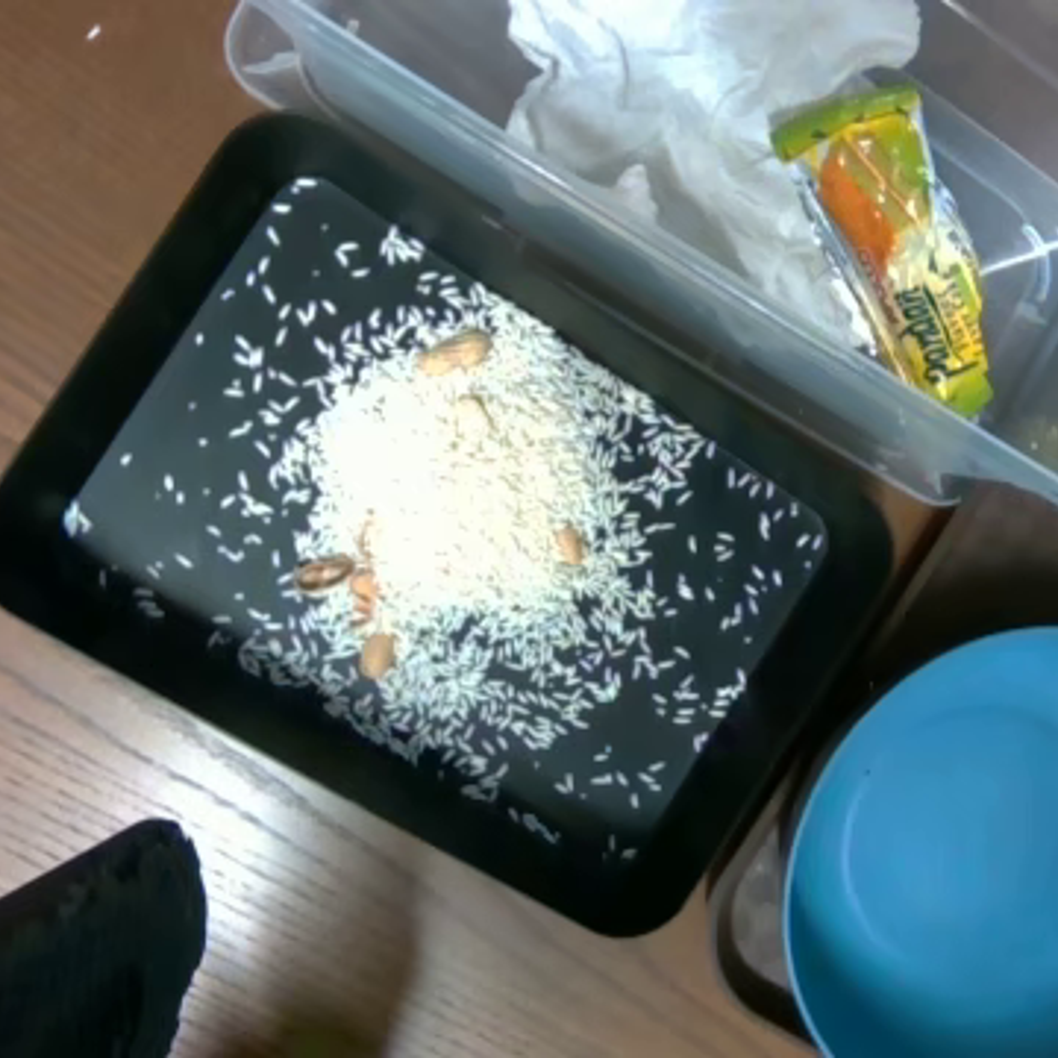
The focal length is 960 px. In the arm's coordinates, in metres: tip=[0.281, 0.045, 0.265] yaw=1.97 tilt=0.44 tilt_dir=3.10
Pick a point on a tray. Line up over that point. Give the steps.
Tray: at (136, 556)
Spot straight below the gripper: (483, 579)
Gap right in the image ≈ -0.123 m
Gap up in the image ≈ 0.009 m
Image right, in the arm's axes = (cos(yaw), sin(yaw)) = (cos(1.97), sin(1.97)) = (-0.389, 0.921)
Image up, in the arm's axes = (-sin(yaw), cos(yaw)) = (-0.921, -0.389)
Move = gap right * image right + gap up * image up = -0.123 * (-0.389, 0.921) + 0.009 * (-0.921, -0.389) = (0.040, -0.117) m
Target = tip + move = (0.281, 0.045) + (0.040, -0.117) = (0.321, -0.072) m
Distance to move = sqrt(0.040^2 + (-0.117)^2) = 0.124 m
Lined up already (within 0.02 m)? 0.124 >= 0.02, so no
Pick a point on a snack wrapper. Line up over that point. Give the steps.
Snack wrapper: at (853, 148)
Spot straight below the gripper: (483, 579)
Gap right in the image ≈ 0.123 m
Gap up in the image ≈ 0.153 m
Image right, in the arm's axes = (cos(yaw), sin(yaw)) = (cos(1.97), sin(1.97)) = (-0.389, 0.921)
Image up, in the arm's axes = (-sin(yaw), cos(yaw)) = (-0.921, -0.389)
Move = gap right * image right + gap up * image up = 0.123 * (-0.389, 0.921) + 0.153 * (-0.921, -0.389) = (-0.189, 0.054) m
Target = tip + move = (0.281, 0.045) + (-0.189, 0.054) = (0.092, 0.099) m
Distance to move = sqrt((-0.189)^2 + 0.054^2) = 0.197 m
Lined up already (within 0.02 m)? 0.197 >= 0.02, so no
